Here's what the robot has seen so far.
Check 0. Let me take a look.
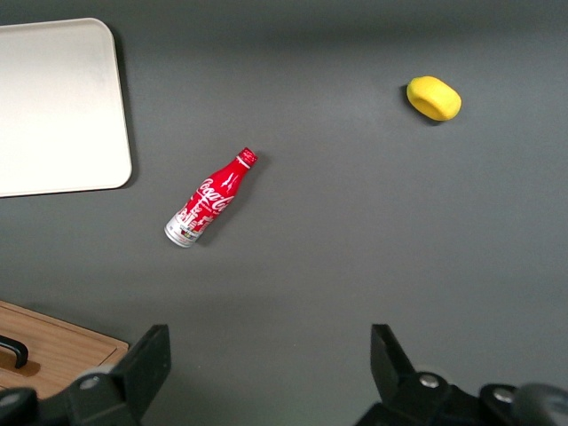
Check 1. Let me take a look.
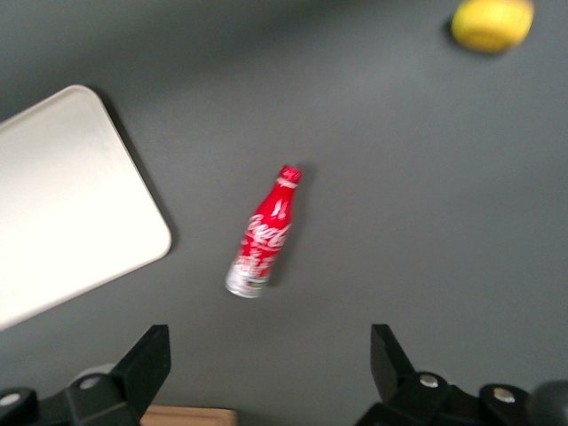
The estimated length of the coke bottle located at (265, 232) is 18.9 centimetres.
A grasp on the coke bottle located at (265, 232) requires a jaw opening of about 5.2 centimetres.
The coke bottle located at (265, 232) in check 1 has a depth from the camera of 43.2 centimetres.
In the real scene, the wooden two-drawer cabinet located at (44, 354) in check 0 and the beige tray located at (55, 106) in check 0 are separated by 40.4 centimetres, point to point.
